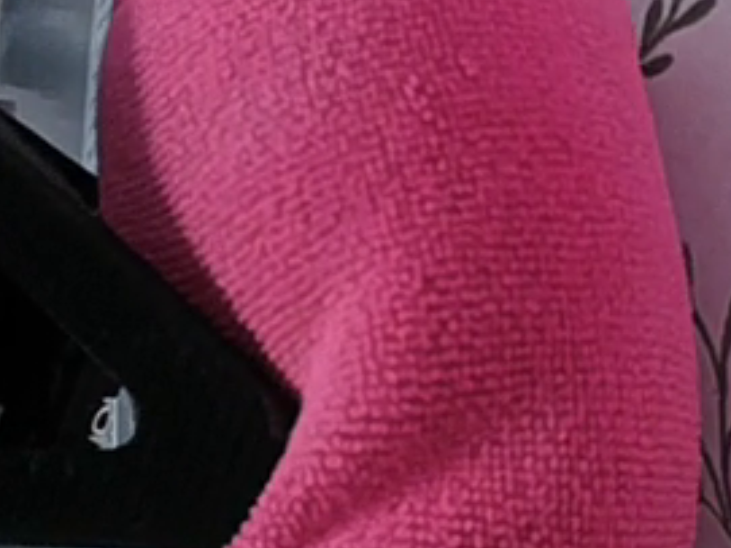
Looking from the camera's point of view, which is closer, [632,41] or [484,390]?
[484,390]

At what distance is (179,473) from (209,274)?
0.064 feet

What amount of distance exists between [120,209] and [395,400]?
0.040m

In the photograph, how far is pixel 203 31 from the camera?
0.090 metres

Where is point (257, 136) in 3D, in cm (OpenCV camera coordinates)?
(-1.0, -1.3, 8.6)

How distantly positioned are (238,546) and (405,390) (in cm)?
2.2

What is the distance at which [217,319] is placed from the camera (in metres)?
0.090

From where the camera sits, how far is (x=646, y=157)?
0.304ft

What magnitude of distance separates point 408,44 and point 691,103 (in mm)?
42

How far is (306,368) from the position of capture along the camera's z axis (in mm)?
84

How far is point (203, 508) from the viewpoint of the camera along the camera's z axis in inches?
3.31

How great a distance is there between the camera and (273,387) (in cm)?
8.7

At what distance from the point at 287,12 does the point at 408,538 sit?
0.050 metres

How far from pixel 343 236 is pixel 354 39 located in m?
0.019

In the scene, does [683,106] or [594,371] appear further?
[683,106]

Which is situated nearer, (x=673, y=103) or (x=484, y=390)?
(x=484, y=390)

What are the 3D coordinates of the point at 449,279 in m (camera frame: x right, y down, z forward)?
(0.007, 0.000, 0.078)

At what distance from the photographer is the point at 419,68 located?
3.25 inches

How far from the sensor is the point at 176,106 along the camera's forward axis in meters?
0.091

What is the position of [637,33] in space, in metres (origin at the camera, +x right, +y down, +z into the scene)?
(0.035, -0.031, 0.113)

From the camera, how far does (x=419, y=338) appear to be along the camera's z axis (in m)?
0.077
